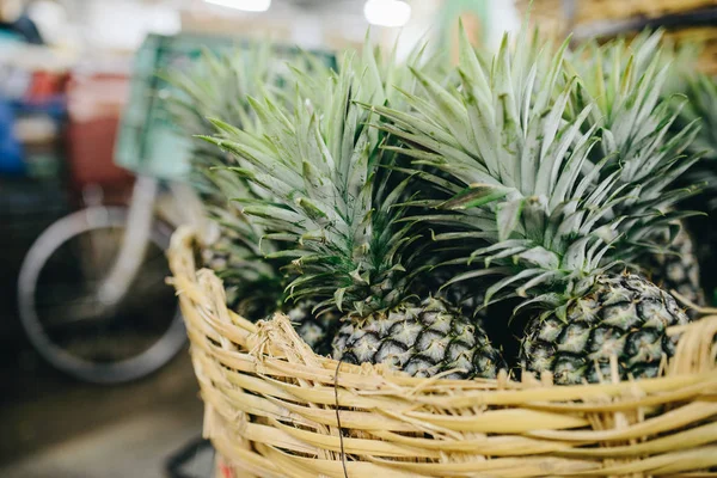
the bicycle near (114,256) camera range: 242 centimetres
